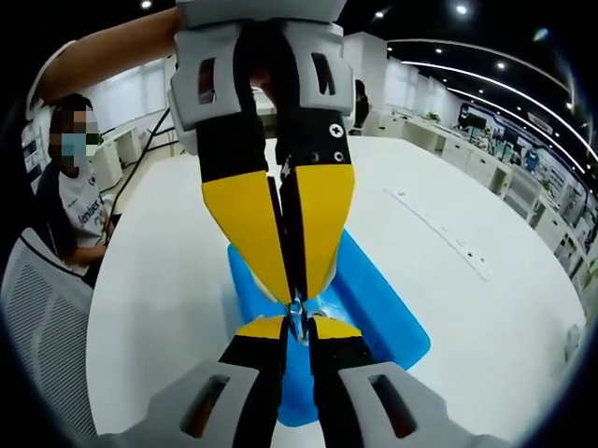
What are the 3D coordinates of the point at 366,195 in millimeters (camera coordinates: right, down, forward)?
(130, -64, 374)

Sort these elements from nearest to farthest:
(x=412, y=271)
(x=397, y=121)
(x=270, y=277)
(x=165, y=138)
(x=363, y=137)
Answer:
(x=270, y=277), (x=412, y=271), (x=363, y=137), (x=397, y=121), (x=165, y=138)

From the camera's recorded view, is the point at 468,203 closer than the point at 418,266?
No

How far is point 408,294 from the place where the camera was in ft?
0.66

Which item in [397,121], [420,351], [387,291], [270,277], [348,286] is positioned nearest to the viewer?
[270,277]

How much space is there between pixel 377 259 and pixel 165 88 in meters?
4.79

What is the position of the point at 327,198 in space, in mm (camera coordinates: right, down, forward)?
(9, -10, 64)

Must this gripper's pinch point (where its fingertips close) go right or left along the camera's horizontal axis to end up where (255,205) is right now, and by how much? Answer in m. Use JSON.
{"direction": "left", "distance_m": 0.018}

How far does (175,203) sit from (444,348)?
1.562ft

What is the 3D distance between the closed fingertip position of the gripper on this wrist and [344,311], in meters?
0.07

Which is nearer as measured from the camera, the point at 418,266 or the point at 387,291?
the point at 387,291

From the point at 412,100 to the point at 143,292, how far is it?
5916 mm

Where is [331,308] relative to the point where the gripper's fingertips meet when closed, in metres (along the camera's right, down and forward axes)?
(0.027, 0.020, 0.062)

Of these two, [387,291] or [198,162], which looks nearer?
[387,291]

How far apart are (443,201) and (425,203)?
0.08 meters

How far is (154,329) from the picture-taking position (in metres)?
0.15

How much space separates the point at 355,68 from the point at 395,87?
1338 millimetres

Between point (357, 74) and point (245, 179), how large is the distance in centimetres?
443.9

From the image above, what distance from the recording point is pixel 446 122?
415.1 cm

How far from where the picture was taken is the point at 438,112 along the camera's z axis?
4076mm

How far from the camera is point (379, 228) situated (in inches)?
11.66

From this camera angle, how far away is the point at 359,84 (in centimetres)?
176.0

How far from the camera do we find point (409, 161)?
59.3cm

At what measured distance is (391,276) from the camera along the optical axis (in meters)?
0.22

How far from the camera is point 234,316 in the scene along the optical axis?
6.95 inches

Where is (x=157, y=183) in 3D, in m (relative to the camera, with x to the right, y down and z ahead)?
(-0.370, -0.115, 0.403)

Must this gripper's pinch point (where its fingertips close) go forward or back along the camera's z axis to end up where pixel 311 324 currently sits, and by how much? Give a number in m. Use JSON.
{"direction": "back", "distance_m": 0.030}
